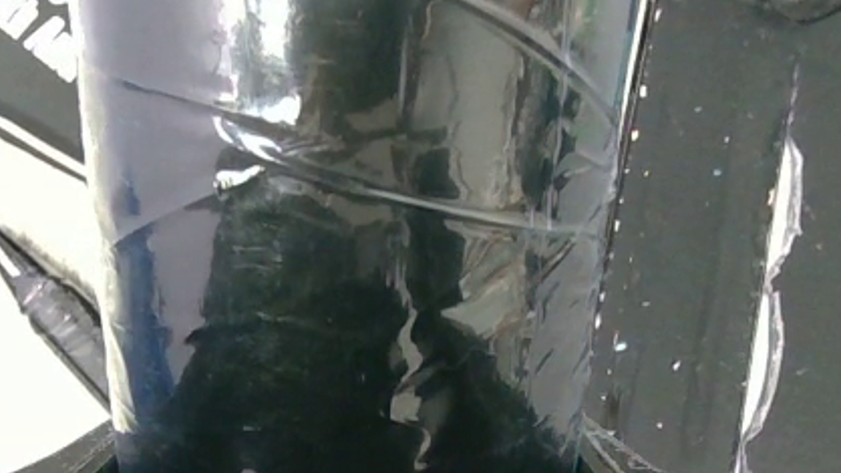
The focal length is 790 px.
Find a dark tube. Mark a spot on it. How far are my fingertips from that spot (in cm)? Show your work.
Where the fingertips would meet: at (364, 417), depth ≈ 14.9 cm
Dark tube: at (355, 41), depth ≈ 7.1 cm
Ahead = object depth - fingertip depth = 7.1 - 14.9 = -7.8 cm
Right of the fingertips ≈ 0.2 cm
Down from the fingertips ≈ -4.3 cm
Total distance = √(ahead² + right² + down²) = √((-7.8)² + 0.2² + (-4.3)²) = 8.9 cm
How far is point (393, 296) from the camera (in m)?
0.080
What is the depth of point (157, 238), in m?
0.081
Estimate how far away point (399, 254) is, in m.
0.078
